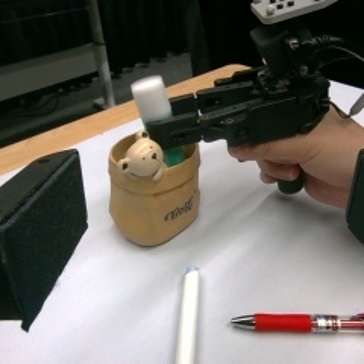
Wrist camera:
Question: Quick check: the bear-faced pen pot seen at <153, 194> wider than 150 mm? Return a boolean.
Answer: False

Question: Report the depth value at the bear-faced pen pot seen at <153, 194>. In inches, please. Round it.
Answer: The bear-faced pen pot seen at <153, 194> sits about 10 in away.

